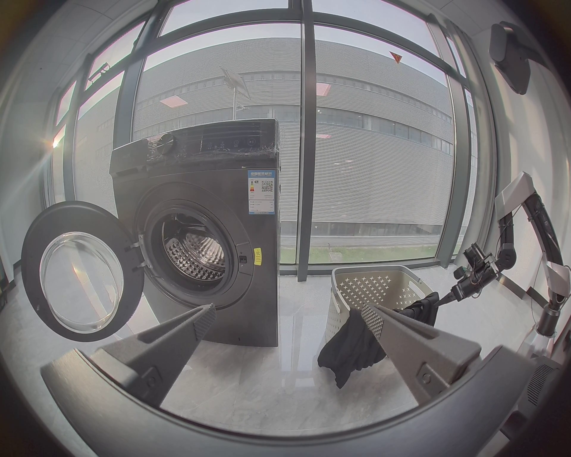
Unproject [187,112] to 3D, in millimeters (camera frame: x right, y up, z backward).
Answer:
(-696, 823, -828)

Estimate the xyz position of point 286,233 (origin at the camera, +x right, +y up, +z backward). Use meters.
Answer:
(0.009, -0.036, -1.095)

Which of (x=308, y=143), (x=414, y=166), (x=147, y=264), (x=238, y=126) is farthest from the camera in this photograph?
(x=414, y=166)

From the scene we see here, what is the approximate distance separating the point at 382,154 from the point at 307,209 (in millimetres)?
687

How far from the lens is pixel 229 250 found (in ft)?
1.39

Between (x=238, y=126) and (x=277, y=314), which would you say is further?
(x=277, y=314)

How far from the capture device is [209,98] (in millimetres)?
802

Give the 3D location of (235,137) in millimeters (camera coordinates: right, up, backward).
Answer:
(-117, 214, -324)

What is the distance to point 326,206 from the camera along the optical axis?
1.05 meters

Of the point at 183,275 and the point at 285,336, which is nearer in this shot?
the point at 183,275

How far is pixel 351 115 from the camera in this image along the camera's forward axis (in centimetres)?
83.2

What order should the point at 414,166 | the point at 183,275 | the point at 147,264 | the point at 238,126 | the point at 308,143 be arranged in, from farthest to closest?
the point at 414,166 → the point at 308,143 → the point at 183,275 → the point at 147,264 → the point at 238,126

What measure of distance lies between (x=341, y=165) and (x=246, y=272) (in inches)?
35.22

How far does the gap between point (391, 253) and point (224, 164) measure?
1419 mm

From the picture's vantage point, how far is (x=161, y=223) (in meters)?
0.46

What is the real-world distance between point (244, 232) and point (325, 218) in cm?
78.1

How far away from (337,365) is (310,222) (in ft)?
2.40

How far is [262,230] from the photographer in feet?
1.31

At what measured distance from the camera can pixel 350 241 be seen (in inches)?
44.73

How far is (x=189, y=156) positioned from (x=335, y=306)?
2.054ft

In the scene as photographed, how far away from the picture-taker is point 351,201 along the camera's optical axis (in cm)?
103.5

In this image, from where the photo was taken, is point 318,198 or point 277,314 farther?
point 318,198

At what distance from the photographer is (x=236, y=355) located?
527mm
